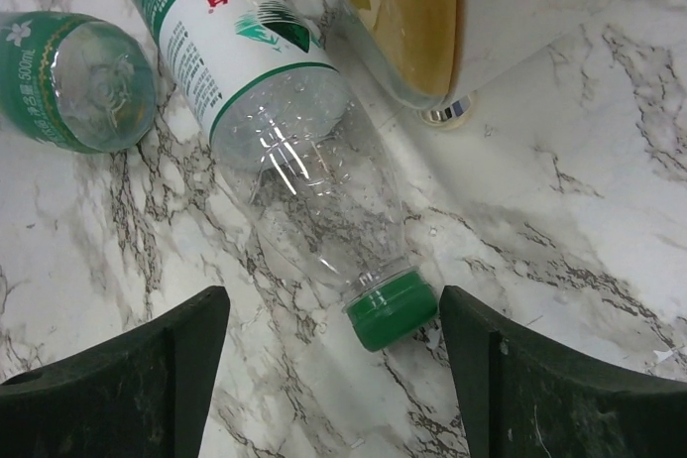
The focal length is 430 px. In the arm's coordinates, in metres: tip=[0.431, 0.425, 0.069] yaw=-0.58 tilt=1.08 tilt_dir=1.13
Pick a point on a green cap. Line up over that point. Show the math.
Green cap: pixel (396, 307)
Going straight down, the gripper lands at: (363, 300)
Offset right in the picture: about 0.022 m
Offset up in the picture: about -0.005 m
Picture right, in the arm's axes = (cos(yaw), sin(yaw)) = (cos(-0.58), sin(-0.58)) = (0.836, -0.548)
Picture up, in the arm's axes = (-sin(yaw), cos(yaw)) = (0.548, 0.836)
Move = offset right * picture right + offset up * picture up = 0.022 * (0.836, -0.548) + (-0.005) * (0.548, 0.836) = (0.016, -0.016) m
Goal = tip + move = (0.431, 0.425) + (0.016, -0.016) = (0.447, 0.409) m
Distance to move = sqrt(0.016^2 + (-0.016)^2) = 0.023 m
Lined up before moving (within 0.02 m)? 0.023 >= 0.02, so no
